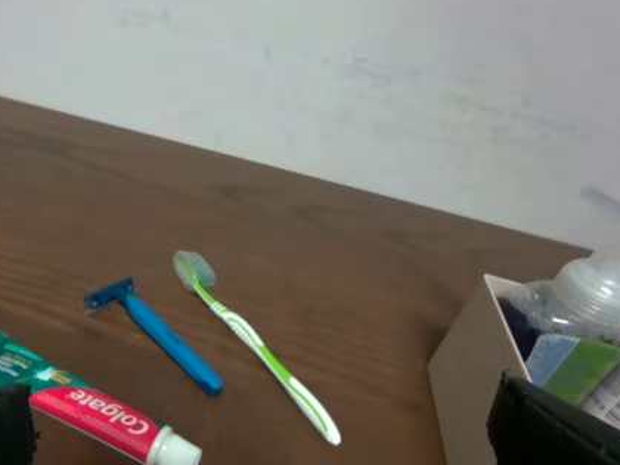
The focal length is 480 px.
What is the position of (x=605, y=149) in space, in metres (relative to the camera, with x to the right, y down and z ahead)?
(0.353, -0.099, 0.619)

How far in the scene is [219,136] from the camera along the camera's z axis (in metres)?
0.61

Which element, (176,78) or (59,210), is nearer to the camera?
(59,210)

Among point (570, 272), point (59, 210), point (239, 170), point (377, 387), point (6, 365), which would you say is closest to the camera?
point (6, 365)

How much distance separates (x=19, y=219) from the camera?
383 millimetres

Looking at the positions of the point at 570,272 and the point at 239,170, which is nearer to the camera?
the point at 570,272

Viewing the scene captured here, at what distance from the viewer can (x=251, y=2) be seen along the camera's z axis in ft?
1.74

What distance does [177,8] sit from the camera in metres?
0.53

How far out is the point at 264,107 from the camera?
58.9cm

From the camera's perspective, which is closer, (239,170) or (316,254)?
(316,254)

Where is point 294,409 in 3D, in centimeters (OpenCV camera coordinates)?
(-1.1, 11.4, 30.9)

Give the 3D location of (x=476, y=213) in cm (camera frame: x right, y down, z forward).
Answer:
(21.7, -2.5, 66.4)

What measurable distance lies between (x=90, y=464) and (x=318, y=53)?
476 mm

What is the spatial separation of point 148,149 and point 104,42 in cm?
13.8

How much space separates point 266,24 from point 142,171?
0.22m

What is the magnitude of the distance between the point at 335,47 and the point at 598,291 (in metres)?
0.38

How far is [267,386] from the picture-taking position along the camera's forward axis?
1.045ft

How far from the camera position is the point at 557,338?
0.979 ft

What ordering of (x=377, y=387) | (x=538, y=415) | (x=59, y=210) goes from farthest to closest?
(x=59, y=210)
(x=377, y=387)
(x=538, y=415)

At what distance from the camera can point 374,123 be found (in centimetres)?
60.0

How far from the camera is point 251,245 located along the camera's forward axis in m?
0.46

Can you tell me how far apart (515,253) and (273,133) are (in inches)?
13.08

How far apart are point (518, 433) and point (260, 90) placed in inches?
21.30
